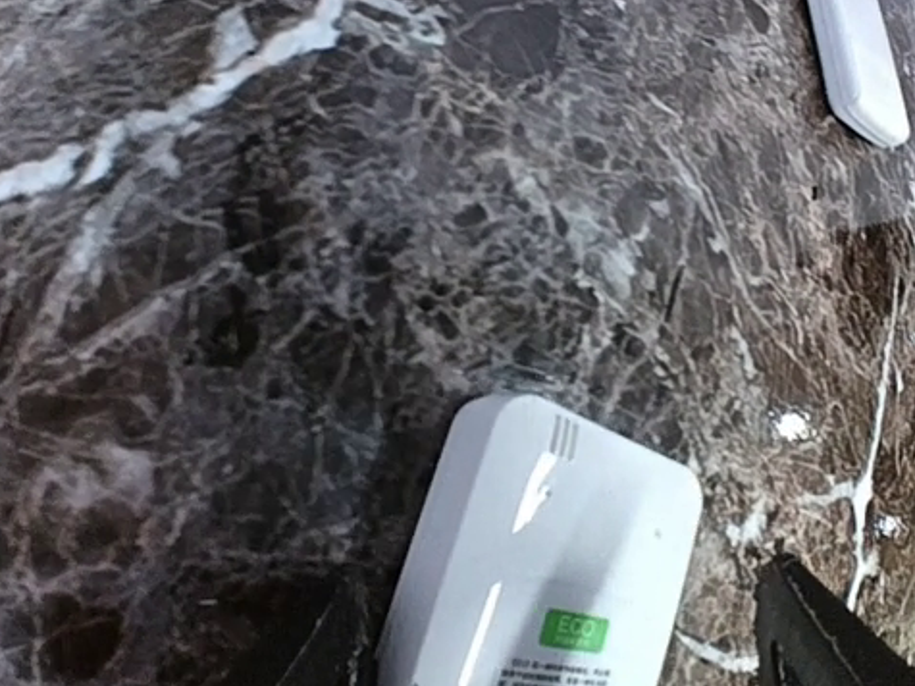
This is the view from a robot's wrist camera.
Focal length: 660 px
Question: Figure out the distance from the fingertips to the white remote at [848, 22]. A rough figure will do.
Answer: The white remote at [848, 22] is 25 cm away.

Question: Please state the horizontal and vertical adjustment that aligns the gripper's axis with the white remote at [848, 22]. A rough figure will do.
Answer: It's 12 cm right and 7 cm up in the gripper's frame.

